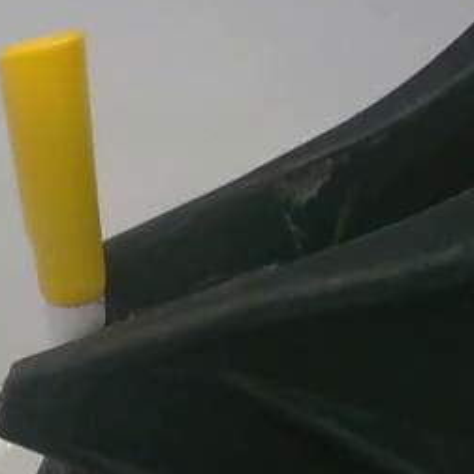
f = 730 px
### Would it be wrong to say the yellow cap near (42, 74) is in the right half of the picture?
yes

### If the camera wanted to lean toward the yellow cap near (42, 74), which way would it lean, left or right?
left

